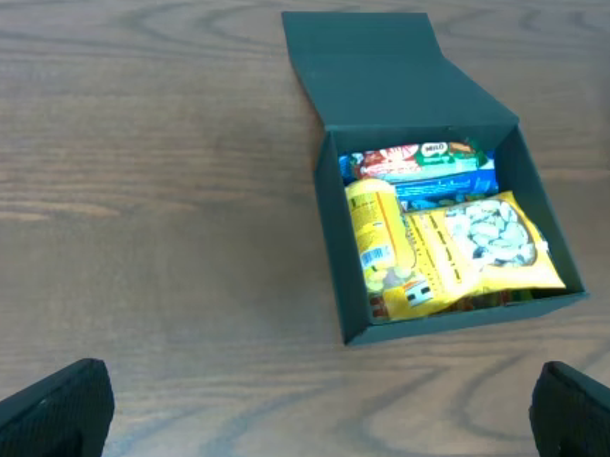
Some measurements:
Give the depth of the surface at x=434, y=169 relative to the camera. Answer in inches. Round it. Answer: It's roughly 17 inches from the lens.
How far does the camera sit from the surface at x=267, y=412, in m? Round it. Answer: 0.38 metres, roughly.
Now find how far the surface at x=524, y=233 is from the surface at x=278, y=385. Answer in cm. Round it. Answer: About 26 centimetres.
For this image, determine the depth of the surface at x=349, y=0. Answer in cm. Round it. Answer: Roughly 60 centimetres.
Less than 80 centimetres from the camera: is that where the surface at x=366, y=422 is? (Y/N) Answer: Y
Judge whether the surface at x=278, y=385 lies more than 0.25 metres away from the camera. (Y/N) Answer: Y
